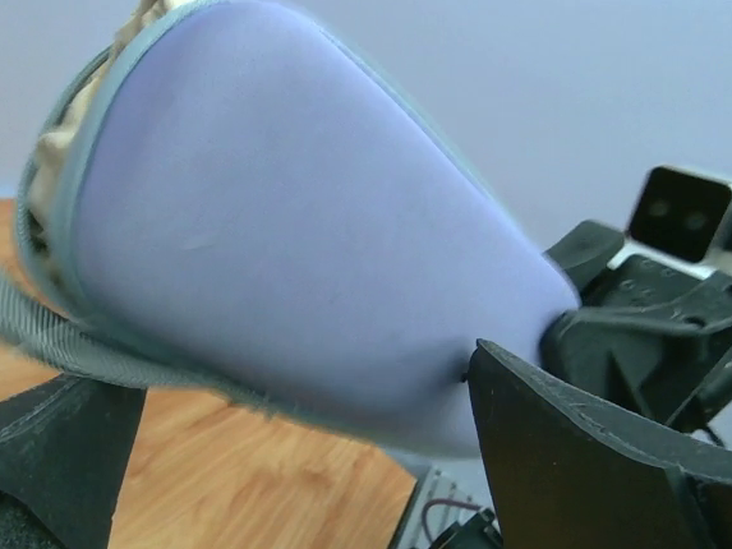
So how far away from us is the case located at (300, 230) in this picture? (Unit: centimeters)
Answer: It's 11.0cm away.
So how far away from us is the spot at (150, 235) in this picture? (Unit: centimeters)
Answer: It's 9.1cm away.
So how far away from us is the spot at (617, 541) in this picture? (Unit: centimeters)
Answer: It's 8.1cm away.
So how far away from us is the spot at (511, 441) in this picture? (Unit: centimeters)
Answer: It's 12.1cm away.
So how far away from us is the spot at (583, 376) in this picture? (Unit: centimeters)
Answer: It's 18.4cm away.
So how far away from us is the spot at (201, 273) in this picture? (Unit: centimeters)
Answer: It's 9.9cm away.
